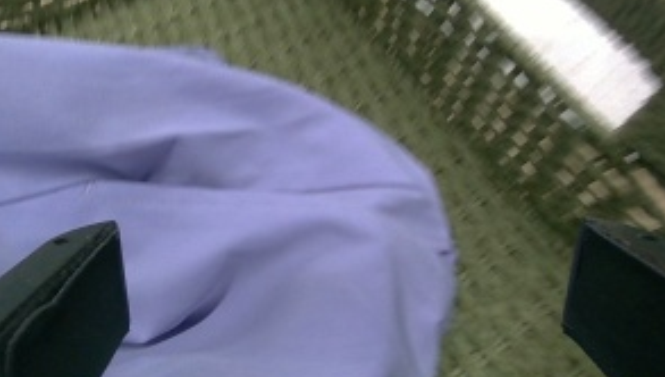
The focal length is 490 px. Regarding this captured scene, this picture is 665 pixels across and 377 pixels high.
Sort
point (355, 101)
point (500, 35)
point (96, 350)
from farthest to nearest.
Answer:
point (355, 101)
point (500, 35)
point (96, 350)

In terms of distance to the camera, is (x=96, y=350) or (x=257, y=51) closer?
(x=96, y=350)

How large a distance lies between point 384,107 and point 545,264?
4.15 inches

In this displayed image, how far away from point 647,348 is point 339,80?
0.672 ft

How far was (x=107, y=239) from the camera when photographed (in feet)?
0.271

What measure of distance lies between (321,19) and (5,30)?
0.169 meters

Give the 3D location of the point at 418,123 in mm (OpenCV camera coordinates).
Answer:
(42, -32, 252)

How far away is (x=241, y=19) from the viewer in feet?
0.905

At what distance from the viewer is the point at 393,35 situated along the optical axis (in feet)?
0.851

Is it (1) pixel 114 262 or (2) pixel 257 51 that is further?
(2) pixel 257 51

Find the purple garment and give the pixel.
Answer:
(160, 235)

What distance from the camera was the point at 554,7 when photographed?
0.300m

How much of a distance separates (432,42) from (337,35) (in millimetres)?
61

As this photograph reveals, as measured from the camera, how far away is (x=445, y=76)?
23.9cm

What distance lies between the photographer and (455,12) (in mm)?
218

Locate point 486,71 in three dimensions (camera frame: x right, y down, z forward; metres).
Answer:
(0.065, -0.049, 0.217)

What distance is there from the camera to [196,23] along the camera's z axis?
10.68 inches

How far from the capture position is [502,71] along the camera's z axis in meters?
0.208
